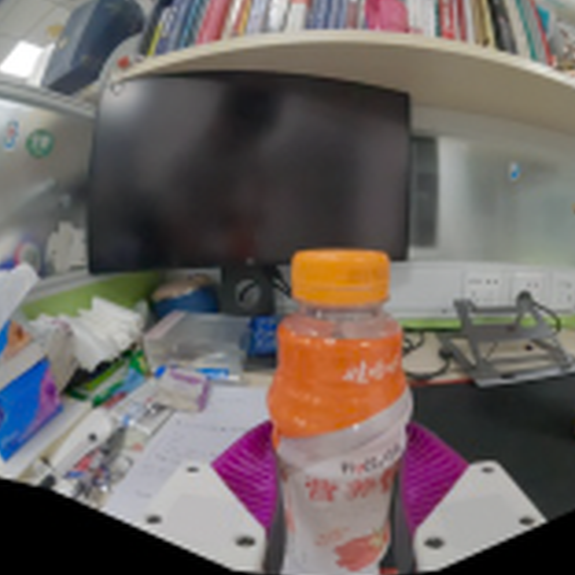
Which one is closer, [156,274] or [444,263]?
[444,263]

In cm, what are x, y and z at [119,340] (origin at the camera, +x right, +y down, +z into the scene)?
(-23.8, 7.3, 40.3)

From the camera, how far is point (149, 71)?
0.397 m

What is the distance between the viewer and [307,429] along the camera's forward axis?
9.4cm

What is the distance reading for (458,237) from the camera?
58.7cm

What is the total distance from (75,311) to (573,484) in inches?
26.37

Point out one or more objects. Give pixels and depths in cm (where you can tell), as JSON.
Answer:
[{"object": "clear plastic bottle", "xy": [337, 433]}, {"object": "black mat", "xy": [514, 444], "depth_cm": 24.0}, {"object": "dark monitor", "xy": [248, 175], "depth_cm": 47.6}, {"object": "orange cap", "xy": [340, 278], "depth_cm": 9.0}, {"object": "bookshelf", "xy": [329, 20], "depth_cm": 36.6}]

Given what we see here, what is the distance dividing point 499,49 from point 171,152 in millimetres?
573

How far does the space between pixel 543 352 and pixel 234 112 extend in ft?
2.226

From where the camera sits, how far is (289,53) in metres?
0.376

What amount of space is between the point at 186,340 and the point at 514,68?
2.079 feet

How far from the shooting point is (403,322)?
612 mm

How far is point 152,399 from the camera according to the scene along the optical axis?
0.343m

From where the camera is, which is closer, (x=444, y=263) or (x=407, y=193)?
(x=407, y=193)

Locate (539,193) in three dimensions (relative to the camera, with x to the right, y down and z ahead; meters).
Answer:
(0.550, -0.216, 0.529)

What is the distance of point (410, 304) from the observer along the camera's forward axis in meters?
0.605

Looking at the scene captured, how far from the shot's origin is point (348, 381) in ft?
0.299

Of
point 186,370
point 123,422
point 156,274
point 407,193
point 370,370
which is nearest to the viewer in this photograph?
point 370,370
